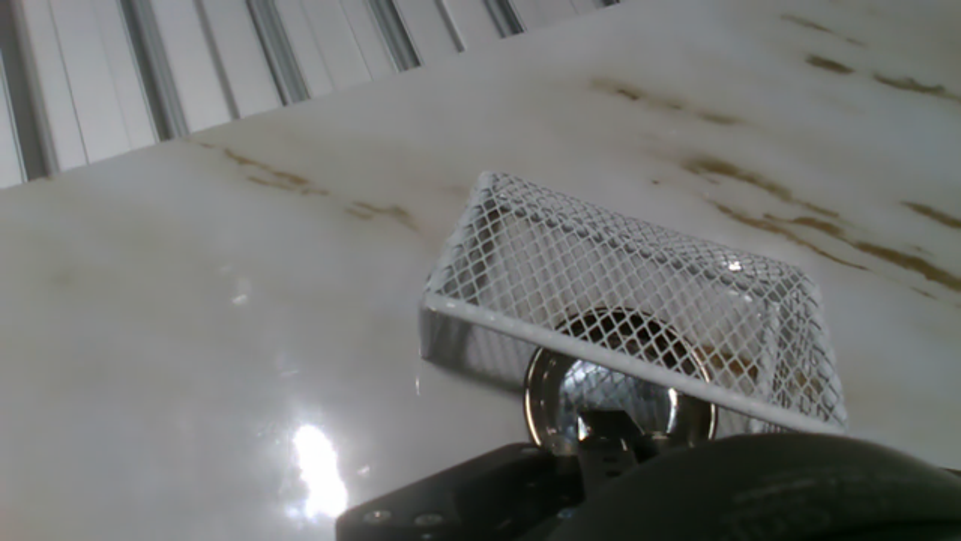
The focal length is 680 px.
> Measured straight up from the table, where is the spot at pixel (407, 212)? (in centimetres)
0.0
